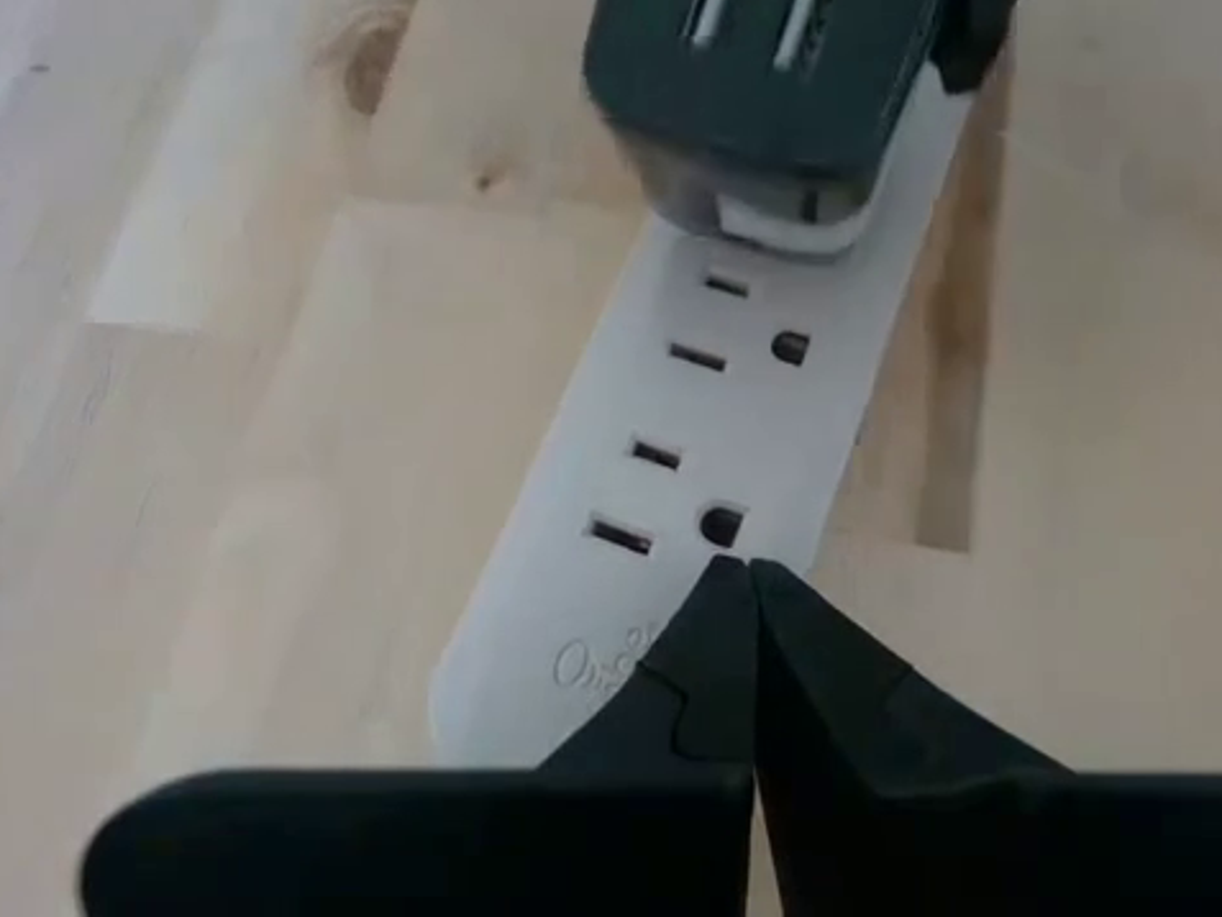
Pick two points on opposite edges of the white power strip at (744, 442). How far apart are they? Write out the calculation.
Real span ≈ 3.9 cm
Opposite edges: (580, 366), (835, 484)
Apparent span = √((835 − 580)² + (484 − 366)²) = 281 px
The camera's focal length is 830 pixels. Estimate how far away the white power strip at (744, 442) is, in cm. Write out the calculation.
Depth = focal length × real span / apparent span = 830 × 3.9 / 281 = 11.5 cm
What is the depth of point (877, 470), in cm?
11.5
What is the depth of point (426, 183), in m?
0.140
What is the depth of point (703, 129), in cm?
8.4
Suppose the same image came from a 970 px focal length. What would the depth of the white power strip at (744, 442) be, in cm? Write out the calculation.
Depth = focal length × real span / apparent span = 970 × 3.9 / 281 = 13.5 cm
